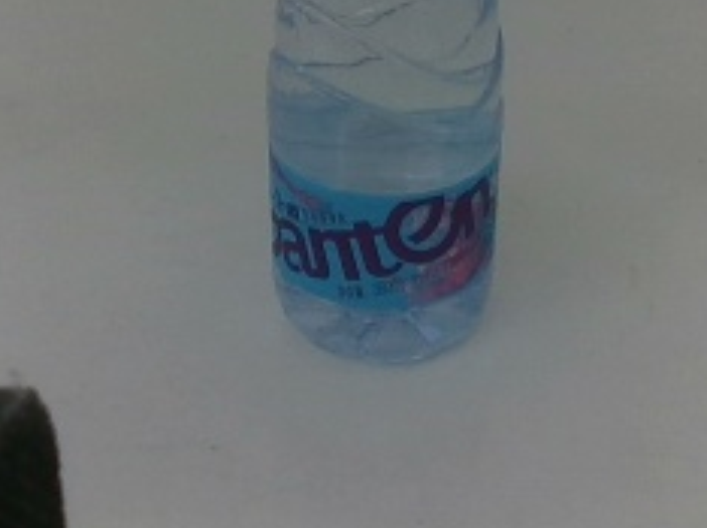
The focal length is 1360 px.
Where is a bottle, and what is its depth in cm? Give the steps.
Location: (385, 64)
Edge pixels: (270, 60), (500, 60)
Size in pixels = 500 - 270 = 230 px
Actual size ~ 6.0 cm
Distance from the camera = focal length * actual size / size in pixels = 1360 * 6.0 / 230 = 35.5 cm
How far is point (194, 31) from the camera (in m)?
0.58
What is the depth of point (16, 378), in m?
0.38
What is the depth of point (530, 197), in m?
0.47
